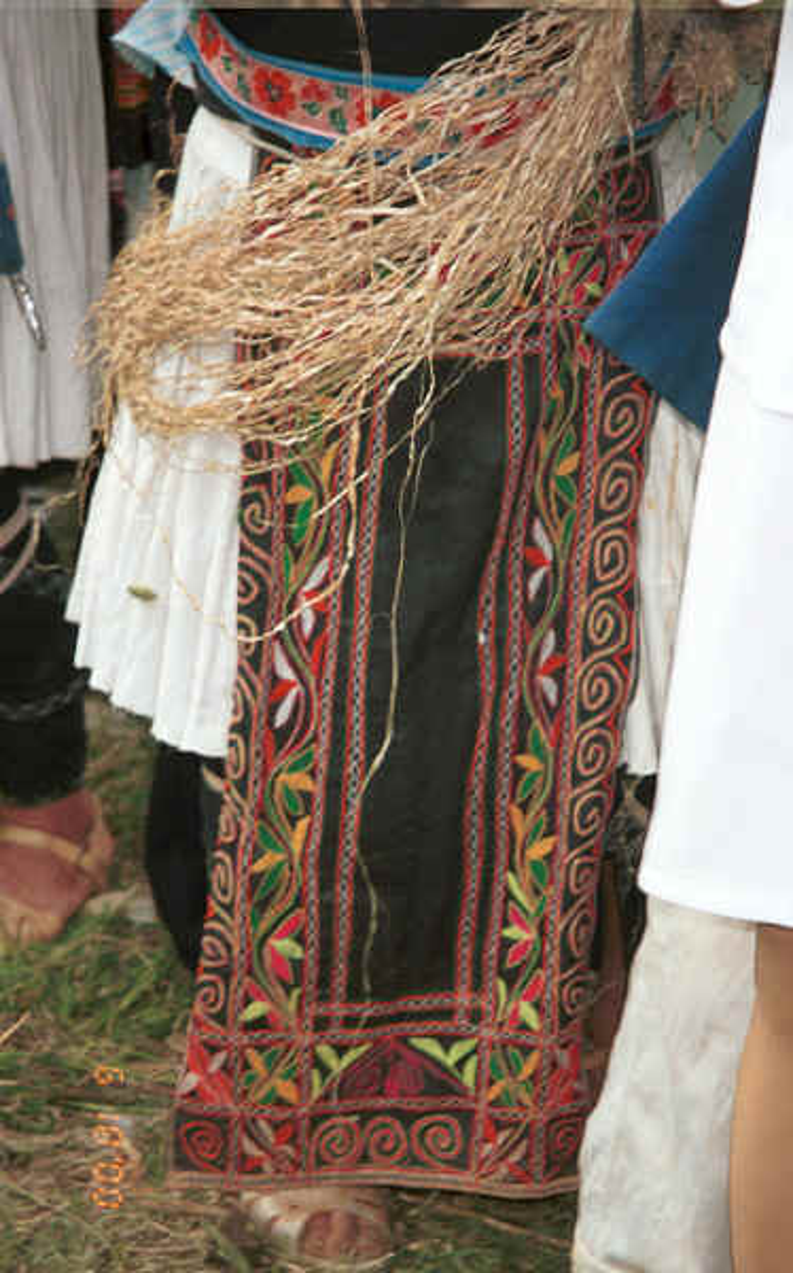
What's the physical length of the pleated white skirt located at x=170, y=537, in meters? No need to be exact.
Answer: 0.4
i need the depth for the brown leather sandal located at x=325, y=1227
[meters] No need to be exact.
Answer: 1.7
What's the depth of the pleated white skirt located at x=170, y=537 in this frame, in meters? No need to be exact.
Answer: 1.6
